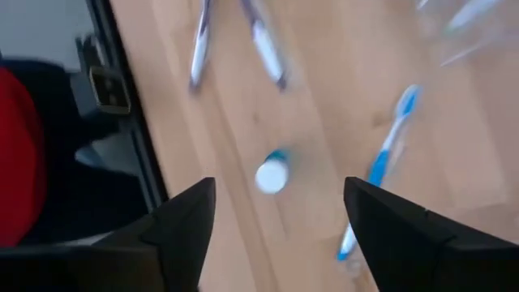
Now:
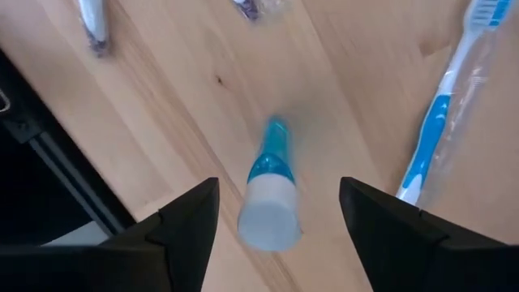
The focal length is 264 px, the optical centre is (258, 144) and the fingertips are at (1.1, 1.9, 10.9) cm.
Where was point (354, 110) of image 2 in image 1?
[332, 152]
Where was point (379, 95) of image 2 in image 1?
[347, 145]
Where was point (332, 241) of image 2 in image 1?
[310, 245]
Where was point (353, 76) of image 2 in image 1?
[333, 131]
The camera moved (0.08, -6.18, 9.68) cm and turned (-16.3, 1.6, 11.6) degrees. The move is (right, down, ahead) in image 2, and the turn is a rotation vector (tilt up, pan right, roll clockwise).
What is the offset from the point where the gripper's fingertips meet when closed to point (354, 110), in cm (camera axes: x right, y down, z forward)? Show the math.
Match in image 1: (332, 152)
Lens distortion: small
With the camera's turn undone = (332, 152) rotated by (16.3, -1.6, -11.6) degrees = (319, 61)
Disparity in y = 61 − 110 = -49 px
Pixels from centre = 61 − 144 = -83 px
Depth = (focal length × move down − pixels from centre × move ahead) ÷ disparity = (264 × (-6.18) − (-83) × 9.68) ÷ (-49) = (-1631.52 − (-803.44)) ÷ (-49) = -828.08 ÷ (-49) = 16.9 cm
Right of the camera = (x − centre x) × depth ÷ focal length = (354 − 258) × 16.9 ÷ 264 = 6.1 cm
Down from the camera = (y − centre y) × depth ÷ focal length = (110 − 144) × 16.9 ÷ 264 = -2.2 cm
Offset = (right, down, depth) − fingertips = (6.1, -2.2, 16.9) − (1.1, 1.9, 10.9) = (5.0, -4.1, 6.0) cm
Would closing now pinch that exact spot? no
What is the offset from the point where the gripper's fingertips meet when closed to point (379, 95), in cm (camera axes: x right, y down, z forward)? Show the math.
Match in image 1: (347, 145)
Lens distortion: small
With the camera's turn undone = (347, 145) rotated by (16.3, -1.6, -11.6) degrees = (334, 50)
Disparity in x = 334 − 379 = -45 px
Pixels from centre = 334 − 258 = 76 px
Depth = (focal length × move right − pixels from centre × move ahead) ÷ disparity = (264 × 0.08 − 76 × 9.68) ÷ (-45) = (21.12 − 735.68) ÷ (-45) = -714.56 ÷ (-45) = 15.9 cm
Right of the camera = (x − centre x) × depth ÷ focal length = (379 − 258) × 15.9 ÷ 264 = 7.3 cm
Down from the camera = (y − centre y) × depth ÷ focal length = (95 − 144) × 15.9 ÷ 264 = -3.0 cm
Offset = (right, down, depth) − fingertips = (7.3, -3.0, 15.9) − (1.1, 1.9, 10.9) = (6.2, -4.9, 5.0) cm
Would closing now pinch that exact spot? no
